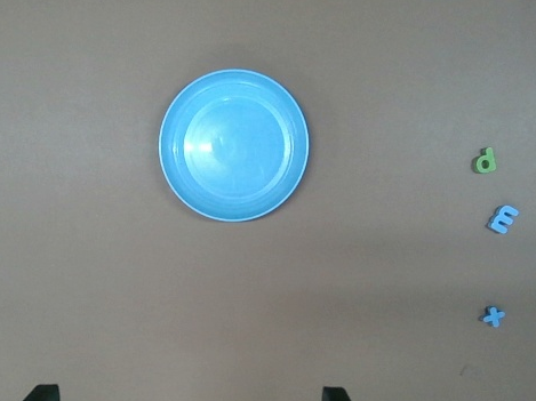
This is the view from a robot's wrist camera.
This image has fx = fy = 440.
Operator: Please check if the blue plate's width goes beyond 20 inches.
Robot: no
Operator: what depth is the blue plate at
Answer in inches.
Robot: 23.6 inches
